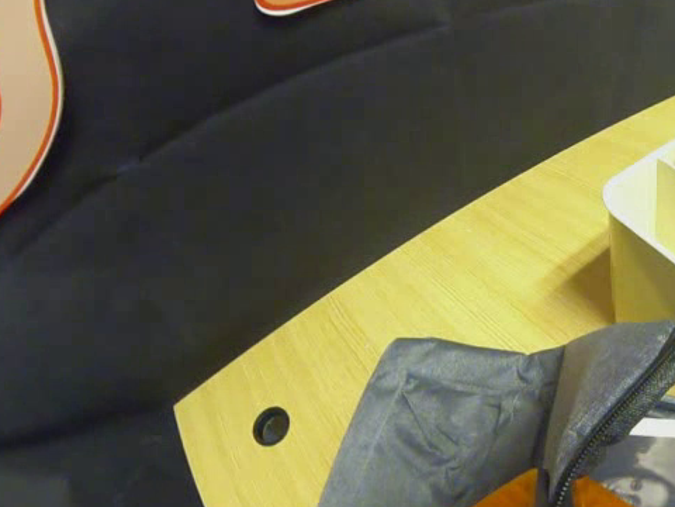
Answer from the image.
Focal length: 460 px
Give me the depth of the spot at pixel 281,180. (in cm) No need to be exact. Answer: It's about 51 centimeters away.
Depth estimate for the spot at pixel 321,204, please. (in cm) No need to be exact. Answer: The camera is 55 centimeters from the spot at pixel 321,204.
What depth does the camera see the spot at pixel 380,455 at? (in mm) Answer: Around 391 millimeters.
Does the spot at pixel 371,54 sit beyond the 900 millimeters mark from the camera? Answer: no
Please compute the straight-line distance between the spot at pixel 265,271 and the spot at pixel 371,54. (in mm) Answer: I'd say 310 millimeters.
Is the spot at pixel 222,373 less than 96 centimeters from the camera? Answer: yes
